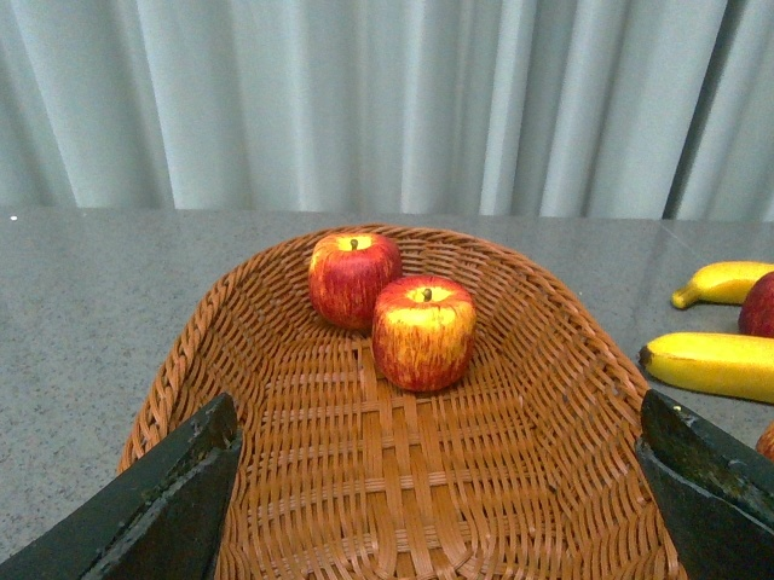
Measured along the camera's axes, the move that sends the banana at column 723, row 283 to where the apple basket at column 503, row 474 is comes to 240 mm to the left, 107 mm down and 173 mm back.
The photo shows the red apple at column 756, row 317, relative to the apple basket at column 503, row 474, on the right.
the on-screen vertical direction for getting the apple basket at column 503, row 474 to the red apple is up
